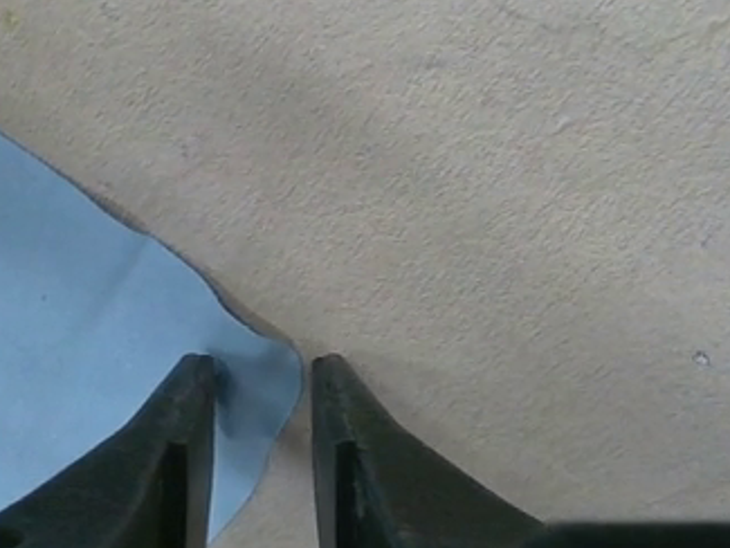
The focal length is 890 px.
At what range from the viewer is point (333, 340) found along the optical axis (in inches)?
5.94

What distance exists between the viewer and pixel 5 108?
14.2cm

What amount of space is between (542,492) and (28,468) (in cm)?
9.6

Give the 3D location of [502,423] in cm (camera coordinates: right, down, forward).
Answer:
(2.3, 2.5, 15.4)

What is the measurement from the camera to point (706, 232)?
0.141 metres

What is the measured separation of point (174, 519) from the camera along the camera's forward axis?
78mm

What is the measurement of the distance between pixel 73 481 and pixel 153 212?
67 mm

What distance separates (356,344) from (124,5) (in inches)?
2.63

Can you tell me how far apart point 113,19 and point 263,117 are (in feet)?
0.093

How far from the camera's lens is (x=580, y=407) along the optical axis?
152 millimetres

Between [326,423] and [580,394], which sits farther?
[580,394]

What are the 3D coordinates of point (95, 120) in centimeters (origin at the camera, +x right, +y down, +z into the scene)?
(-4.4, -2.5, 14.1)

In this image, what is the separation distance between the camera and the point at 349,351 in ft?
0.497

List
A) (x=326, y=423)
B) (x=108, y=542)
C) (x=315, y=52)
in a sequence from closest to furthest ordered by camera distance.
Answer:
(x=108, y=542) < (x=326, y=423) < (x=315, y=52)

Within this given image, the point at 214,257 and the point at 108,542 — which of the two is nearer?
the point at 108,542

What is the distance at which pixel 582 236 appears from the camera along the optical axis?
14.3 centimetres

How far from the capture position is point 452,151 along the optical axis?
139mm

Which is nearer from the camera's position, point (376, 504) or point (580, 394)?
point (376, 504)

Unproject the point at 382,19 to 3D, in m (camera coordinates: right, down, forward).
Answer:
(0.002, -0.038, 0.134)

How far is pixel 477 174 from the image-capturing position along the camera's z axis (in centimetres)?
14.0

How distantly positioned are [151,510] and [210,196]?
7.2 cm

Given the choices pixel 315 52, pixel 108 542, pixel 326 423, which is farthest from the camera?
pixel 315 52

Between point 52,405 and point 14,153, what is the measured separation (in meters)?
0.047
